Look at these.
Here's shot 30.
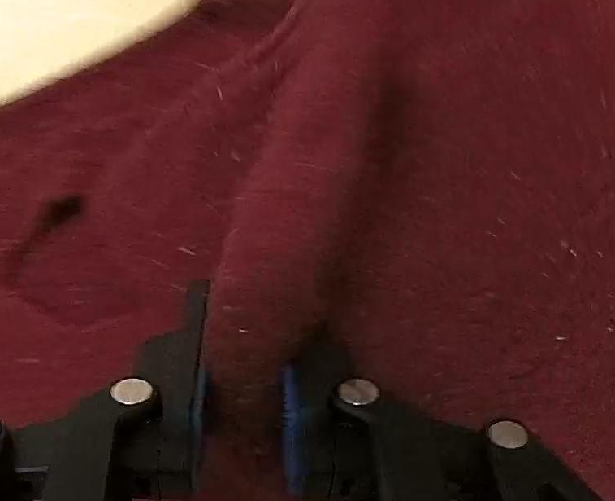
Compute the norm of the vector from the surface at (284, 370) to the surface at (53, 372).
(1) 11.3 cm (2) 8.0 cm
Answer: (2) 8.0 cm
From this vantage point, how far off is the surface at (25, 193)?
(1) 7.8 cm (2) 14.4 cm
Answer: (2) 14.4 cm
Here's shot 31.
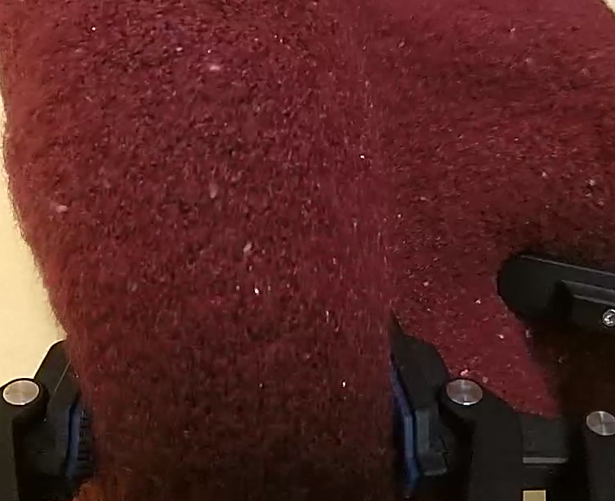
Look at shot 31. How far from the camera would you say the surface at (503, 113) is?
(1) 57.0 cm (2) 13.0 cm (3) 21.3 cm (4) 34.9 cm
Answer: (2) 13.0 cm
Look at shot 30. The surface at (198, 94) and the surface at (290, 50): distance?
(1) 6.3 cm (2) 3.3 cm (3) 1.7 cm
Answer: (2) 3.3 cm
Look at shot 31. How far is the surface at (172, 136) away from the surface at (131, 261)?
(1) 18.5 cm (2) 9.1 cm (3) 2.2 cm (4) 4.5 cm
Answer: (3) 2.2 cm
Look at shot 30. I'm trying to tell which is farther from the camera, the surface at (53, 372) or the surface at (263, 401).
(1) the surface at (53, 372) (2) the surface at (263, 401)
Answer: (1) the surface at (53, 372)
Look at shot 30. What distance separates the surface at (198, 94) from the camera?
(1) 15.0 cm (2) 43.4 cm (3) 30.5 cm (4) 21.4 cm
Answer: (1) 15.0 cm
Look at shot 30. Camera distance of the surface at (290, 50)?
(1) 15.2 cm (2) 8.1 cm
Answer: (1) 15.2 cm
